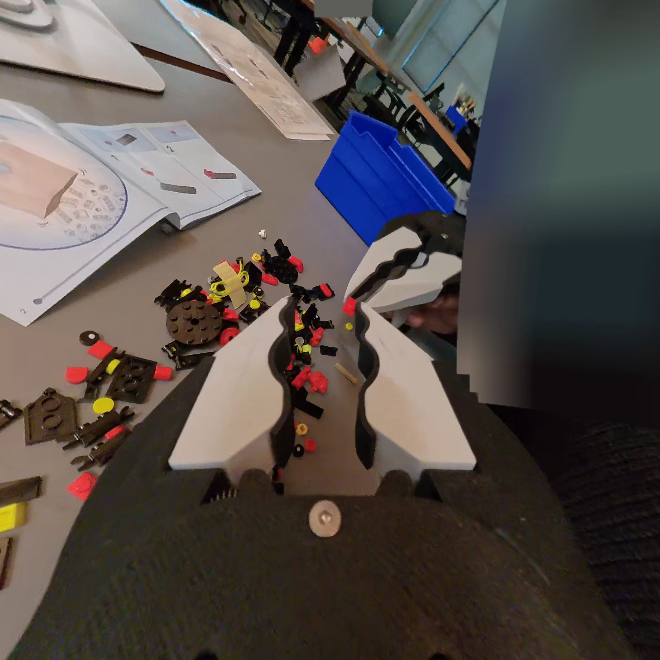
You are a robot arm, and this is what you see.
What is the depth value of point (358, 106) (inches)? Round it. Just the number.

163

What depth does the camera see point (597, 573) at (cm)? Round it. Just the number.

15

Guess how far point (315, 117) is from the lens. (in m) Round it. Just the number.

0.59

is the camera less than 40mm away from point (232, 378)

No

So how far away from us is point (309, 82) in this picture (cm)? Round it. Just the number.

263

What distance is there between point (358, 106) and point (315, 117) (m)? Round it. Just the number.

4.61

